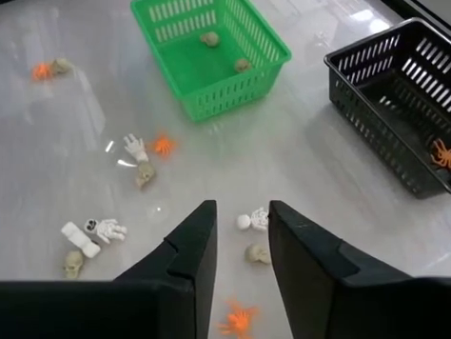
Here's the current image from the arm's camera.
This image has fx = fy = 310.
| tool-frame move to the black bin at (419, 97) | Right: 19 centimeters / up: 1 centimeter / forward: 22 centimeters. |
| lateral correction for the green basket at (212, 89) | Left. |
| the orange spider at (448, 159) distance (gripper tips) | 26 centimeters. |
| the green basket at (212, 89) along-axis offset from the fingertips | 18 centimeters. |
